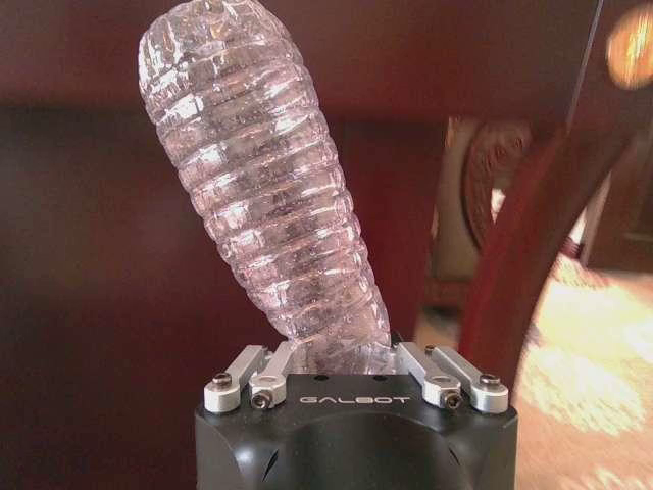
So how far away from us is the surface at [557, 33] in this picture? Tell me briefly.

The depth is 27.0 cm.

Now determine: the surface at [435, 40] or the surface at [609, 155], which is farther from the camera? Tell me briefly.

The surface at [609, 155] is further.

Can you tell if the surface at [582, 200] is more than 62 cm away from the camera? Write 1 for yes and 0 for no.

0

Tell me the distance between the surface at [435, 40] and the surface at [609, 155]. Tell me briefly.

Looks like 17.4 cm.

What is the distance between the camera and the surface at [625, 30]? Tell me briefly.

Close to 27.0 cm.

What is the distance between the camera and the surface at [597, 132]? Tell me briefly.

I'd estimate 30.2 cm.

